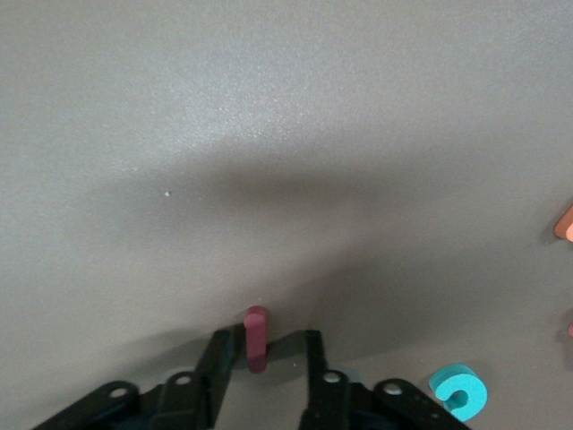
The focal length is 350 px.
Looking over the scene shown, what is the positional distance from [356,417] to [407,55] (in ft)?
0.433

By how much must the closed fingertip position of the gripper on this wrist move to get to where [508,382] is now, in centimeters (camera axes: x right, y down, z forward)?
(11.6, 1.7, 0.2)

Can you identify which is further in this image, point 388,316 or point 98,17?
point 388,316

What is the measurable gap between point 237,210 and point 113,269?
59 mm

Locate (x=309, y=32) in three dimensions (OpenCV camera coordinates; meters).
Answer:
(0.008, -0.072, 0.134)

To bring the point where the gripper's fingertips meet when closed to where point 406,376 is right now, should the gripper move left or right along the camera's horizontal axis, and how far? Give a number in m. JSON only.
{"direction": "right", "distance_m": 0.065}

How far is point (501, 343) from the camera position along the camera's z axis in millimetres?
162

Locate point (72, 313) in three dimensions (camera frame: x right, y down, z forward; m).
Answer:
(-0.094, 0.041, 0.149)

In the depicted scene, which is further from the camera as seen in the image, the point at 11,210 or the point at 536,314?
the point at 536,314

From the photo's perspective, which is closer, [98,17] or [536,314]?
[98,17]

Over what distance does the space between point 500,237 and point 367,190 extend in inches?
2.54

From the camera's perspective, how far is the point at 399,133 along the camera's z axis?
0.467 ft

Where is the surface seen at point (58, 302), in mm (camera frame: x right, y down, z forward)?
(-99, 36, 148)

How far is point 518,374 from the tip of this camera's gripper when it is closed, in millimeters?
121

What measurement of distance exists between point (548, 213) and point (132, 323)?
18.9 centimetres

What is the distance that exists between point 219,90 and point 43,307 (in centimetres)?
11.9

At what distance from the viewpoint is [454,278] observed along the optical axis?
15.5 cm

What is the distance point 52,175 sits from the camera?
13.9 cm

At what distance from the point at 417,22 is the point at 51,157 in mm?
155

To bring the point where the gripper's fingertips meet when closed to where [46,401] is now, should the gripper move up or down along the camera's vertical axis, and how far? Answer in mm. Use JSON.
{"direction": "down", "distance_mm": 20}

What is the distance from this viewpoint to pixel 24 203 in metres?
0.140

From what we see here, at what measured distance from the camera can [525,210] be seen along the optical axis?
0.495ft

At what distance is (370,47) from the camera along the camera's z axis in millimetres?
136

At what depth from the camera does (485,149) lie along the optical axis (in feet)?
0.476

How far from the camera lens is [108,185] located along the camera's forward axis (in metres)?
0.140
